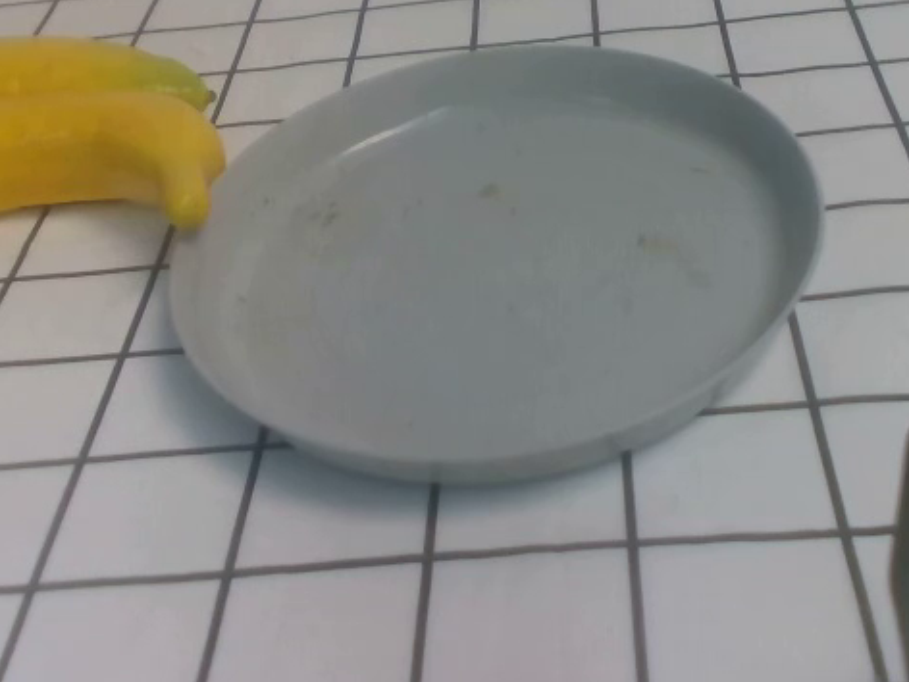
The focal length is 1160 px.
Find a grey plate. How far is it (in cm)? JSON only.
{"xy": [492, 251], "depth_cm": 36.1}
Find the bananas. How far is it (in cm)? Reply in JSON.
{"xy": [49, 128], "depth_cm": 38.6}
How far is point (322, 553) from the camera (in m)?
0.285
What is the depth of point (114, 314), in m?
0.364
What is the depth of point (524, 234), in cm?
36.5
